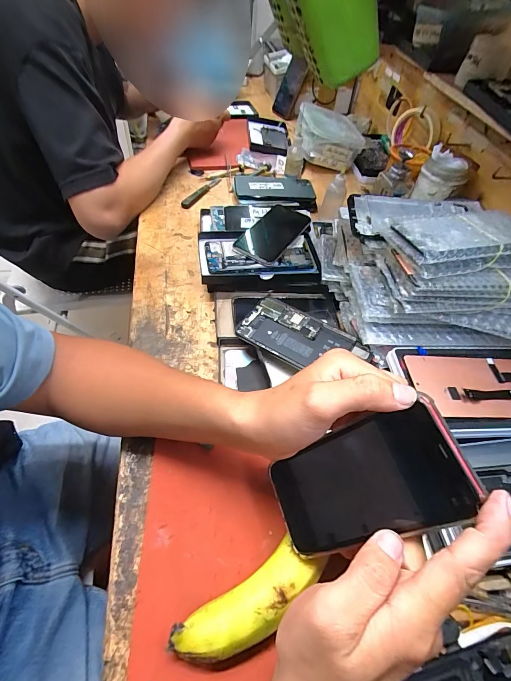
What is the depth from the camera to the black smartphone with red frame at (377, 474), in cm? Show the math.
Edge pixels: (285, 525), (462, 454)
Actual span parallel to the image plane ≈ 13.6 cm
Span in the image = √((462 − 285)² + (525 − 454)²) = 191 px
Focal length ≈ 330 px
Depth = focal length × actual span / span in the image = 330 × 13.6 / 191 = 23.5 cm
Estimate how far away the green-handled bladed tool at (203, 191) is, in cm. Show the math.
Edge pixels: (182, 208), (218, 178)
Actual span parallel to the image plane ≈ 9.3 cm
Span in the image = √((218 − 182)² + (208 − 178)²) = 47 px
Depth = focal length × actual span / span in the image = 330 × 9.3 / 47 = 65.3 cm
